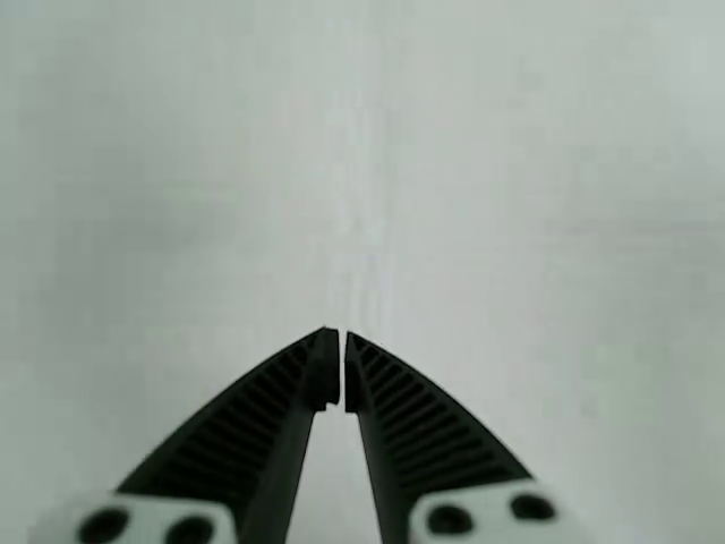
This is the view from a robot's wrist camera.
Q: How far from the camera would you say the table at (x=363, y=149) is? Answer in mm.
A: 277
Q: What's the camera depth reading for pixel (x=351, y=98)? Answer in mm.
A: 277
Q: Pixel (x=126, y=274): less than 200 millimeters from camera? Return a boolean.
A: False
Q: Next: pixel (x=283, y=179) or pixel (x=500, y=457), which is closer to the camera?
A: pixel (x=500, y=457)
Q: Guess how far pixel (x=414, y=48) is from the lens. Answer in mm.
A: 271
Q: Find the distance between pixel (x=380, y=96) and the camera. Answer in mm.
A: 275
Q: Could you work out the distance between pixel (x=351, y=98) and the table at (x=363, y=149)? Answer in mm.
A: 28
